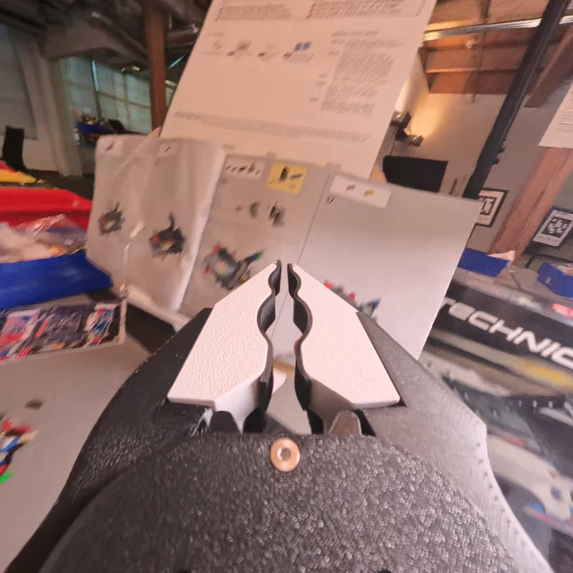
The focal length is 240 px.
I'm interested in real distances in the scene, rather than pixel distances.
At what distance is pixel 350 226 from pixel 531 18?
481.2 centimetres

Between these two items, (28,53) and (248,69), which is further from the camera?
(28,53)

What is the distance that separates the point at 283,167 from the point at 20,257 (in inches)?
22.69

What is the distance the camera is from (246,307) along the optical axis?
0.317 ft

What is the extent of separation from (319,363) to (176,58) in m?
5.83

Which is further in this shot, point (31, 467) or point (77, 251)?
point (77, 251)

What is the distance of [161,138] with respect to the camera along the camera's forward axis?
31.9cm

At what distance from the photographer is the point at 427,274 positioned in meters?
0.21

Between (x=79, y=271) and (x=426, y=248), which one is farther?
(x=79, y=271)

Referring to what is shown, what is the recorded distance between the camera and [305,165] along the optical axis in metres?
0.24

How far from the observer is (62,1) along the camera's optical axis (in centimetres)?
366.2

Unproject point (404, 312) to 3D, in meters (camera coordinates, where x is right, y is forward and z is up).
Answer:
(0.106, 0.216, -0.024)

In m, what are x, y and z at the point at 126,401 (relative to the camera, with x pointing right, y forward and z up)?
(-0.042, 0.063, -0.030)

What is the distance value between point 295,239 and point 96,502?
217 millimetres

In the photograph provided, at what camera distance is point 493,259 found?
4.108ft

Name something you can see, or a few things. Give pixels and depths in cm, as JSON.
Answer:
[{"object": "booklet", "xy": [235, 223], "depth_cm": 26.3}]

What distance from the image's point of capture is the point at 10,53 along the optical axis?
457.8cm

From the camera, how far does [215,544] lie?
1.53 inches
